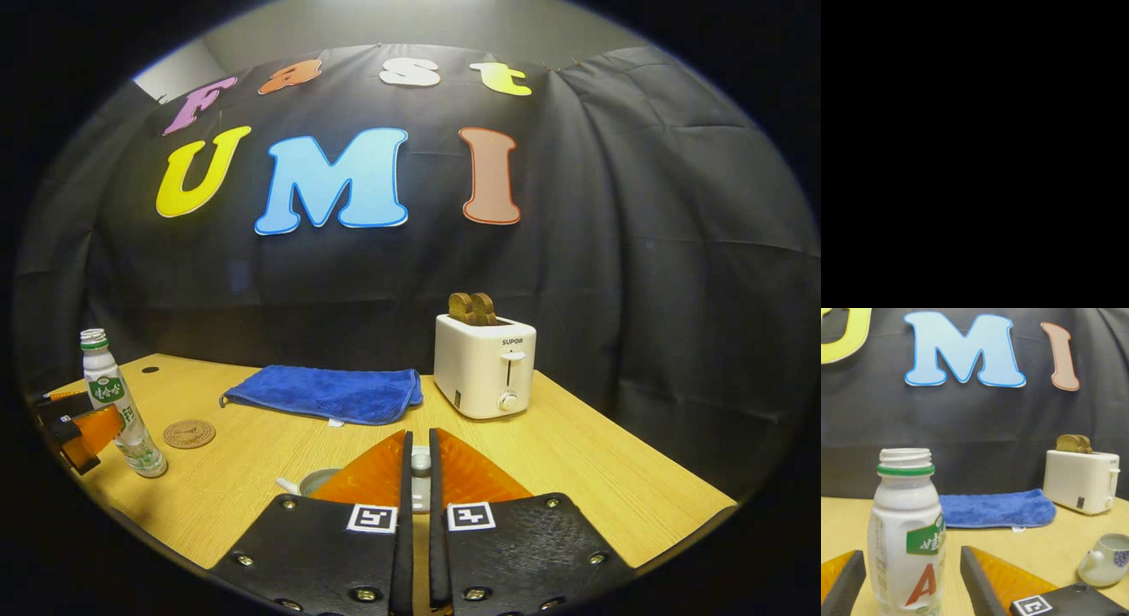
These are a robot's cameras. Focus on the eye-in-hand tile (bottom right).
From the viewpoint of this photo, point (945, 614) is 197 millimeters away.
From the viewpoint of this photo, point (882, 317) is 532 millimeters away.
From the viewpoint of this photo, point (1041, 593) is 94 millimeters away.
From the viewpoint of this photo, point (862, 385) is 545 millimeters away.
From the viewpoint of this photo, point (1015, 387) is 674 millimeters away.
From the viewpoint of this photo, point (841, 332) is 496 millimeters away.
